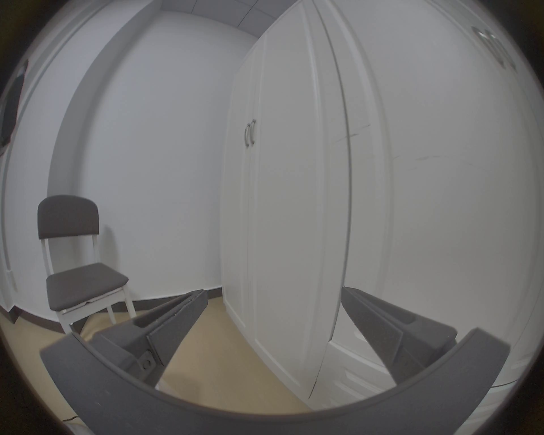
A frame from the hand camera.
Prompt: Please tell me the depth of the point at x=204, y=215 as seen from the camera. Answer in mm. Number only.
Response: 1015

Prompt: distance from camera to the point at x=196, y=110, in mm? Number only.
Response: 881

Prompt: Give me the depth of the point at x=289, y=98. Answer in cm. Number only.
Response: 36.3

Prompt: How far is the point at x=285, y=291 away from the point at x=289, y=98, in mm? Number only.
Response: 572

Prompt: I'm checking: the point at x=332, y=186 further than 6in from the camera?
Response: yes

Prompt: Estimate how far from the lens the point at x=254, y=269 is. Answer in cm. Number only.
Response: 54.1

